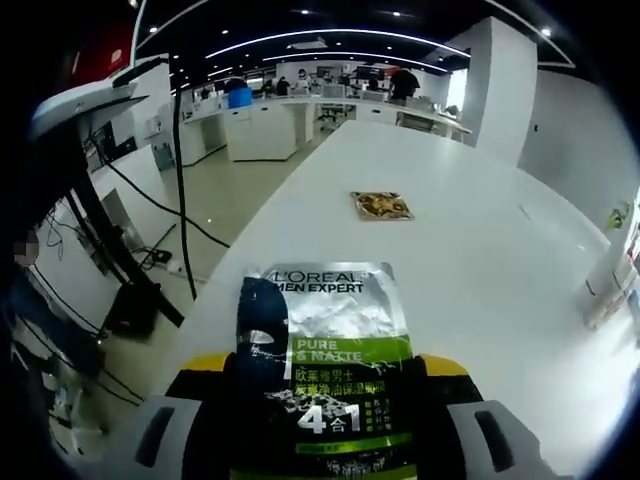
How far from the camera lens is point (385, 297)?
0.511 feet

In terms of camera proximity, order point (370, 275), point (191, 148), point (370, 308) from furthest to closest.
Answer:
point (191, 148) > point (370, 275) > point (370, 308)

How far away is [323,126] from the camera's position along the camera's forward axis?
355.5 cm

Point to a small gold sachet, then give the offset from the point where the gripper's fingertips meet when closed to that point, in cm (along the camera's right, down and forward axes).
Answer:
[380,205], offset (6.7, -11.8, 12.1)

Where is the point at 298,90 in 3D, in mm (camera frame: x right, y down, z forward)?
(-668, -3956, 3673)

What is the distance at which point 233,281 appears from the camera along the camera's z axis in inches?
6.47

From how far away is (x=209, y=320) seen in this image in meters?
0.14

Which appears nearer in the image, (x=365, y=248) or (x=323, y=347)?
(x=323, y=347)

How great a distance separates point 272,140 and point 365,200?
2407mm

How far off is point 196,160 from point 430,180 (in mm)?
3564

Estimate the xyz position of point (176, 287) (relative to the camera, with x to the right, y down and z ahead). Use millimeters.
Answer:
(-904, 155, 1028)

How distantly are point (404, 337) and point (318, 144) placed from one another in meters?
3.15

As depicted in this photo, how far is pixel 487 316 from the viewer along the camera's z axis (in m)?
0.14

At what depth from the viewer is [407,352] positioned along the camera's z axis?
0.12m

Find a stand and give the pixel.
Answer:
(98,214)

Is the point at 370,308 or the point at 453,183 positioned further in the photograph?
the point at 453,183

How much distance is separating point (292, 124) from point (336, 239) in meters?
2.49

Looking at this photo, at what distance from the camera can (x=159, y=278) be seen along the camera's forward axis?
1.07 meters

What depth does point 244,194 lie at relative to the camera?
175.2cm

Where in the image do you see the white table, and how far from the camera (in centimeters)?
(480, 250), 19.6 centimeters
